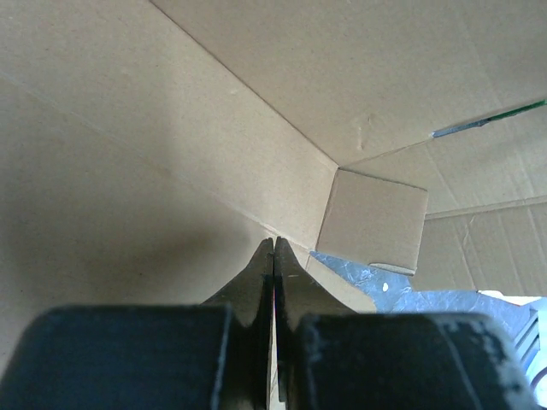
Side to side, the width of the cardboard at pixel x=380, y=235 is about 56 mm.
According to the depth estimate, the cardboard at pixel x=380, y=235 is 195 mm from the camera.
